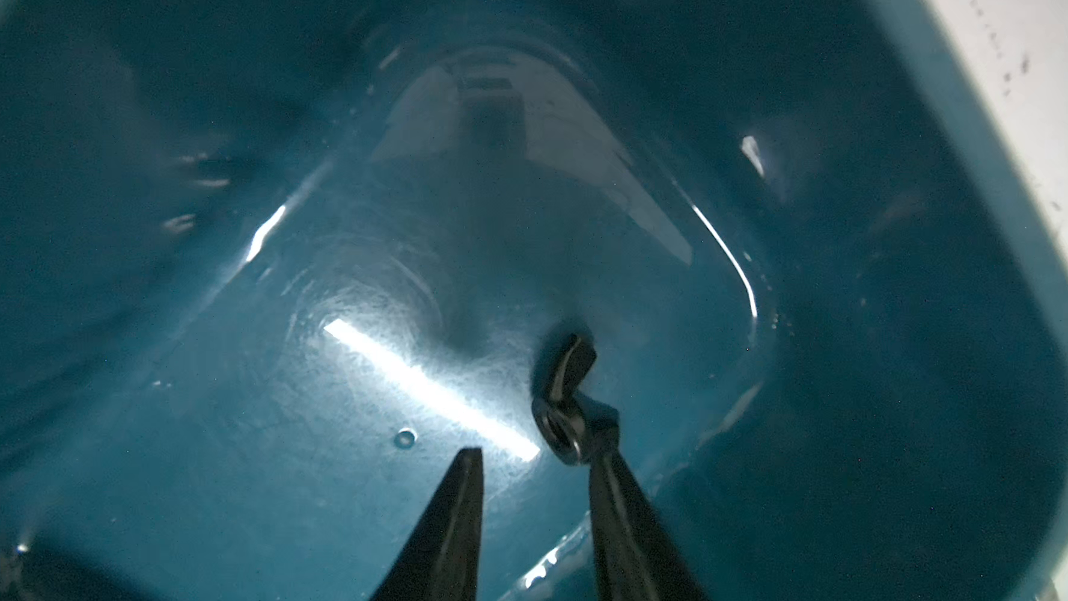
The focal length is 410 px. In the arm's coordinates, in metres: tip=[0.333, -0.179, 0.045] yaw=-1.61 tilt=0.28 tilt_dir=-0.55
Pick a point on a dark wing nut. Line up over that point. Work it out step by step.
Dark wing nut: pixel (564, 384)
Where the gripper would land: (524, 398)
Offset right in the picture ≈ 0.011 m
Offset up in the picture ≈ 0.007 m
Picture right, in the arm's axes = (cos(yaw), sin(yaw)) = (cos(-1.61), sin(-1.61)) = (-0.039, -0.999)
Picture up, in the arm's axes = (-sin(yaw), cos(yaw)) = (0.999, -0.039)
Move = offset right · picture right + offset up · picture up = 0.011 · (-0.039, -0.999) + 0.007 · (0.999, -0.039) = (0.007, -0.011) m
Goal = tip + move = (0.333, -0.179) + (0.007, -0.011) = (0.340, -0.190) m
Distance to move = √(0.007² + (-0.011)²) = 0.013 m
Already lined up (within 0.02 m)? 0.013 < 0.02, so yes
